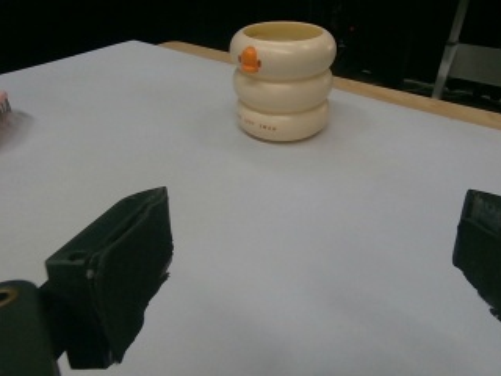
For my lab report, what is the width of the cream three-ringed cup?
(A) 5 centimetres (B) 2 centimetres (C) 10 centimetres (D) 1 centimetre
C
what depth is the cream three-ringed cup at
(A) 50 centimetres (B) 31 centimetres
B
